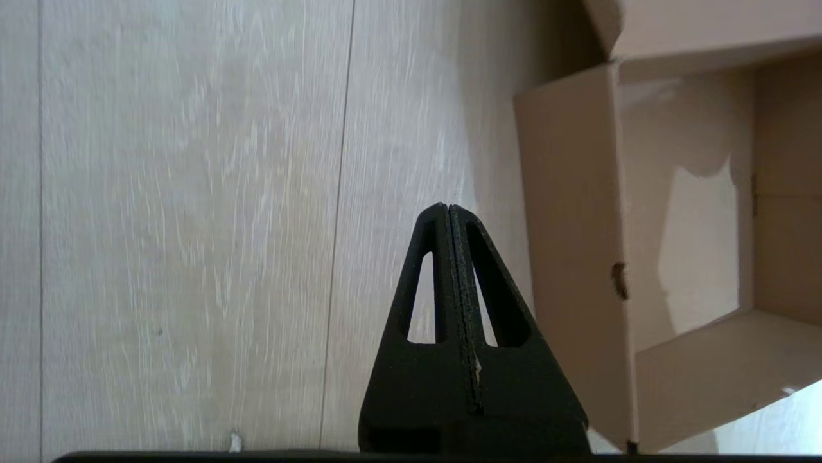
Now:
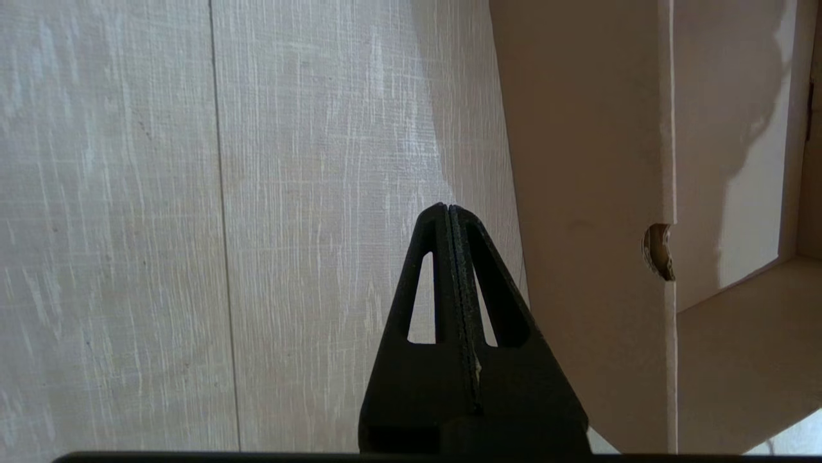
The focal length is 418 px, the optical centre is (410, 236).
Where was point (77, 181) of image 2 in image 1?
[253, 215]
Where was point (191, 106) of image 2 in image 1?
[325, 173]
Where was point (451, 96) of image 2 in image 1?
[487, 174]
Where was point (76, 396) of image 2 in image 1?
[227, 358]
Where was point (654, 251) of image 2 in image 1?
[617, 281]
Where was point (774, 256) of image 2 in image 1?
[735, 307]
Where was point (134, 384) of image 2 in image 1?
[263, 354]
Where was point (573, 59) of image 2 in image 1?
[569, 158]
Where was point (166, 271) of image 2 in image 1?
[294, 278]
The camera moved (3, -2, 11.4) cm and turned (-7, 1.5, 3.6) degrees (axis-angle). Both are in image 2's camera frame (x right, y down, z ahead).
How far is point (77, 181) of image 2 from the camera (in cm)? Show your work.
Match in image 1: (253, 215)
Lens distortion: small
Corrected for the turn = (253, 215) rotated by (7, -1.5, -3.6) degrees = (236, 173)
Disparity in x = 236 − 77 = 159 px
Pixels from centre = 236 − 410 = -174 px
Depth = (focal length × move right − pixels from centre × move ahead) / disparity = (418 × 3 − (-174) × 11.4) / 159 = (1254 − (-1983.6)) / 159 = 3237.6 / 159 = 20.4 cm
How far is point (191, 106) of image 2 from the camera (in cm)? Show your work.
Match in image 1: (325, 173)
Lens distortion: small
Corrected for the turn = (325, 173) rotated by (7, -1.5, -3.6) degrees = (306, 125)
Disparity in x = 306 − 191 = 115 px
Pixels from centre = 306 − 410 = -104 px
Depth = (focal length × move right − pixels from centre × move ahead) / disparity = (418 × 3 − (-104) × 11.4) / 115 = (1254 − (-1185.6)) / 115 = 2439.6 / 115 = 21.2 cm
